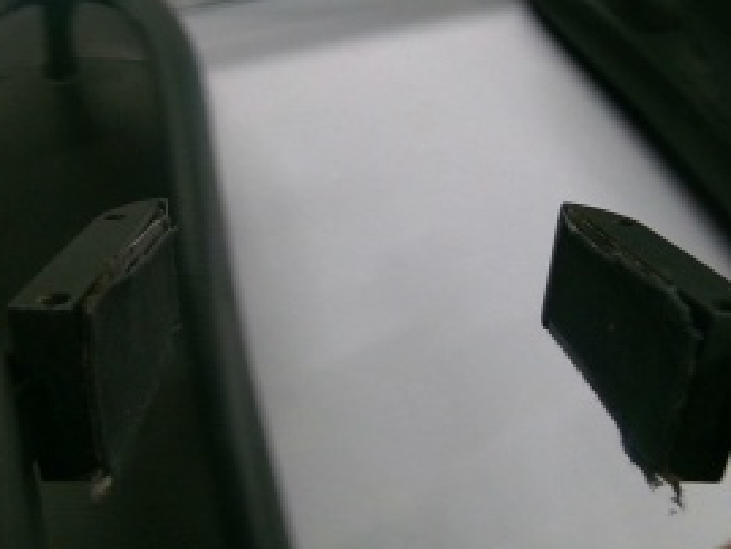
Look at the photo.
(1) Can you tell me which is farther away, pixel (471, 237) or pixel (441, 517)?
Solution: Pixel (471, 237).
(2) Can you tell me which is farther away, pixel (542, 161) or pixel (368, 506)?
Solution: Pixel (542, 161).
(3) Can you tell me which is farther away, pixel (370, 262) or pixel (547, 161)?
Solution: Pixel (547, 161).
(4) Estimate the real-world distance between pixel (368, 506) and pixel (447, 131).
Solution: 13.4 centimetres.
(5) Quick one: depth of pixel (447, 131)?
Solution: 21.6 centimetres.
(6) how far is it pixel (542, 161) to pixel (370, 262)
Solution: 7.9 centimetres.
